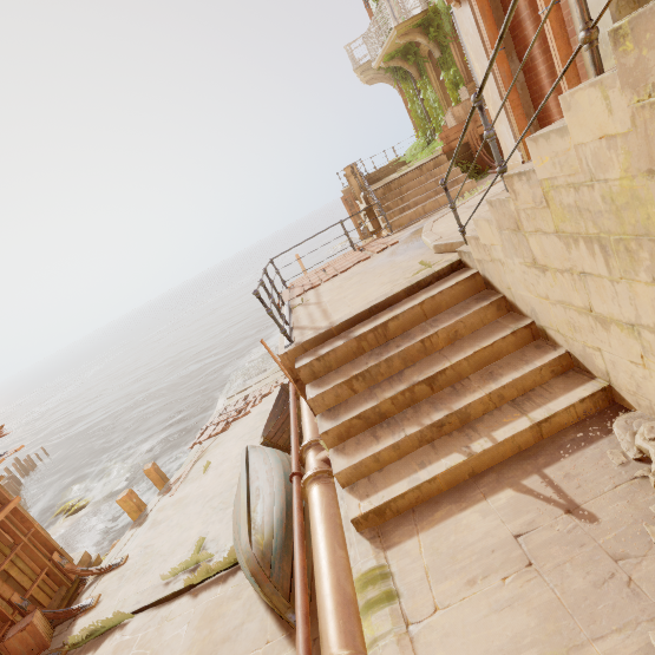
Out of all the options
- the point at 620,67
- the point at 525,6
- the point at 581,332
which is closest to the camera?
the point at 620,67

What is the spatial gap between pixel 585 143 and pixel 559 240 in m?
0.94

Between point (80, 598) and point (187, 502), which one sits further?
point (187, 502)

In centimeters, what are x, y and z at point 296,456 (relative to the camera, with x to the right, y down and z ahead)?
(-58, 245, 722)

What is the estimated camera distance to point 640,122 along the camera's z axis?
2.13 metres

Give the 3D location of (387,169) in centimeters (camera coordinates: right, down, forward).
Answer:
(324, -849, 2015)

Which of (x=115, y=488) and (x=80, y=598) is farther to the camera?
(x=115, y=488)

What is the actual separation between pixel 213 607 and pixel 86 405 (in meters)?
57.7

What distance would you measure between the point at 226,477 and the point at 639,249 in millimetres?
11900

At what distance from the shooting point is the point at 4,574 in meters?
8.60

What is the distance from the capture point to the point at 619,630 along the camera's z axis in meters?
2.30

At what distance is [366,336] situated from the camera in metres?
5.30

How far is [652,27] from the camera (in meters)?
1.84

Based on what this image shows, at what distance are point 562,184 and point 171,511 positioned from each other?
12.6 meters

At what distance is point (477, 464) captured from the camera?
3778 mm

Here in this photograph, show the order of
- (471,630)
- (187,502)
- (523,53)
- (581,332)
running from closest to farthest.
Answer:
(471,630), (581,332), (523,53), (187,502)

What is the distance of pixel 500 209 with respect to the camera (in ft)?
12.8

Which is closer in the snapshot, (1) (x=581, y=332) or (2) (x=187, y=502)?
(1) (x=581, y=332)

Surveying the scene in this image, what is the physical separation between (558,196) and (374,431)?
303cm

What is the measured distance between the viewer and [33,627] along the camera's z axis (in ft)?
24.9

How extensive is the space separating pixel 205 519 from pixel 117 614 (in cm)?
262

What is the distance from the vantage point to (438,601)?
2946 mm

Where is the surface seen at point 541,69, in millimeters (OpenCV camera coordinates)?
(3458, -4183, 6045)
